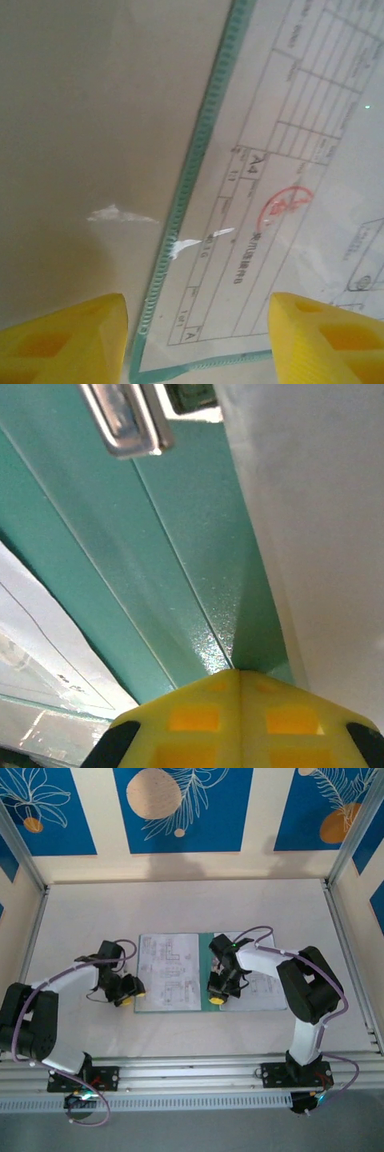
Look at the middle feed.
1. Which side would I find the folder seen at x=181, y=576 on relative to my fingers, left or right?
left
